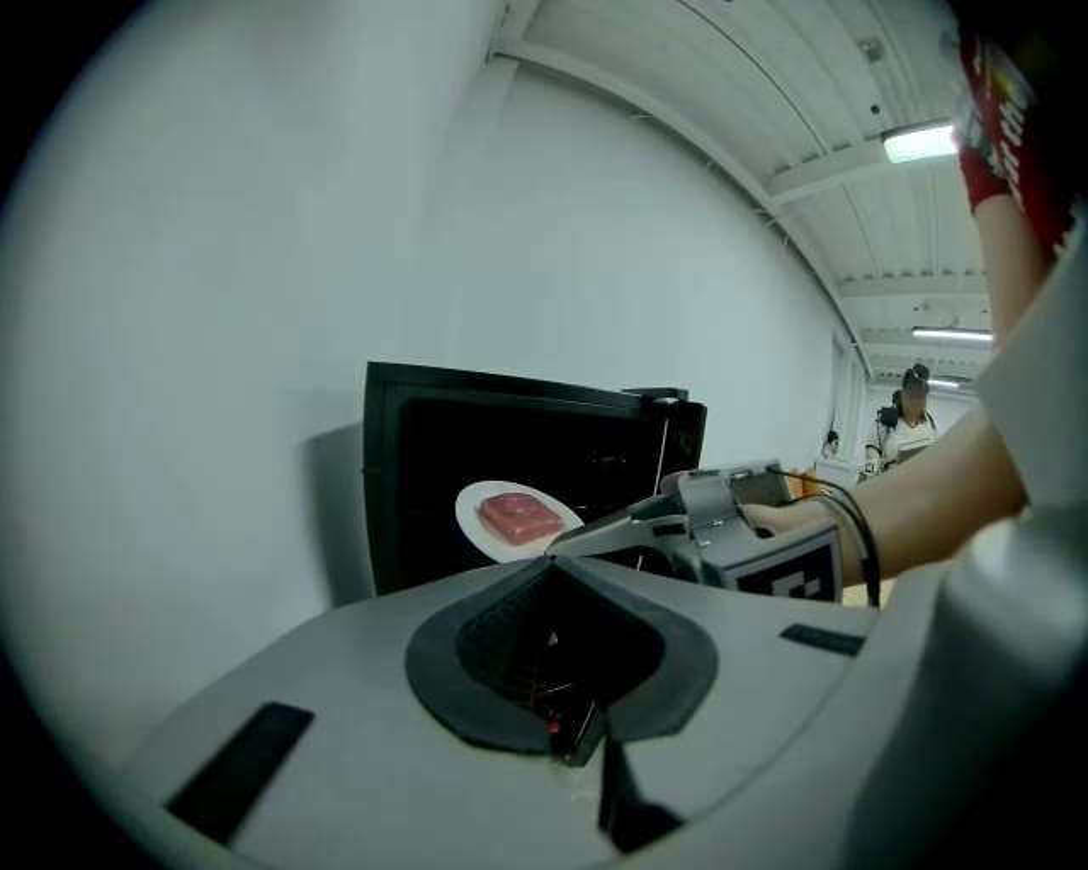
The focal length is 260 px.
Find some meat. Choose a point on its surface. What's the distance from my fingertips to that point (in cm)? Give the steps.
Where the fingertips would meet: at (566, 550), depth ≈ 11.0 cm
Meat: at (519, 517), depth ≈ 23.1 cm
Forward = object depth - fingertip depth = 23.1 - 11.0 = 12.1 cm
Right of the fingertips ≈ -3.5 cm
Down from the fingertips ≈ 2.6 cm
Distance = √(forward² + right² + down²) = √(12.1² + (-3.5)² + 2.6²) = 12.9 cm
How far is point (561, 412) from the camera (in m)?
0.302
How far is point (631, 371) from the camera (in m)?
1.006
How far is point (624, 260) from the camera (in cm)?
92.0
